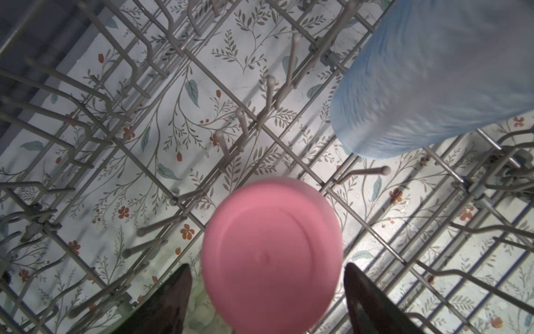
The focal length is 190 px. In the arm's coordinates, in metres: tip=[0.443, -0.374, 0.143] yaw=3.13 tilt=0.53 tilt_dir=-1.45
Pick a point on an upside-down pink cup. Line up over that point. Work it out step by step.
Upside-down pink cup: pixel (271, 254)
Where the gripper would land: (265, 275)
Error right in the picture ≈ 0.004 m
Error up in the picture ≈ 0.017 m
Picture right, in the arm's axes = (cos(yaw), sin(yaw)) = (cos(3.13), sin(3.13)) = (-1.000, 0.012)
Picture up, in the arm's axes = (-sin(yaw), cos(yaw)) = (-0.012, -1.000)
Move = error right × picture right + error up × picture up = 0.004 × (-1.000, 0.012) + 0.017 × (-0.012, -1.000) = (-0.004, -0.017) m
New position = tip + move = (0.443, -0.374) + (-0.004, -0.017) = (0.439, -0.391) m
Length of the move = √((-0.004)² + (-0.017)²) = 0.017 m
Lined up before the move (within 0.02 m)? 0.017 < 0.02, so yes
